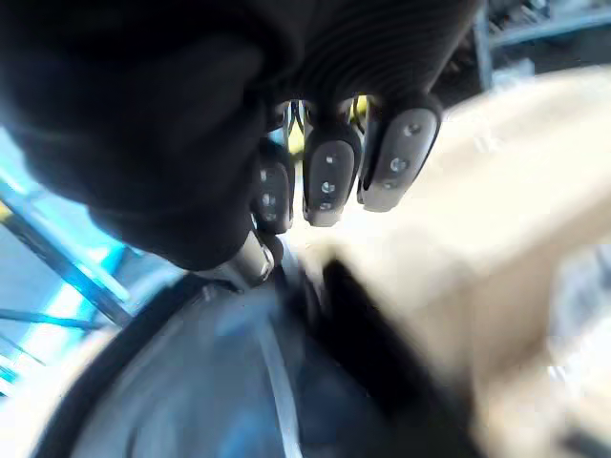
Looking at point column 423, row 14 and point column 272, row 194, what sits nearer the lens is point column 423, row 14.
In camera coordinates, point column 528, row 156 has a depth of 18 centimetres.
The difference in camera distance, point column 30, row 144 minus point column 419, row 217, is -13 centimetres.
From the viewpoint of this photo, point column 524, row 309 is 14 centimetres away.
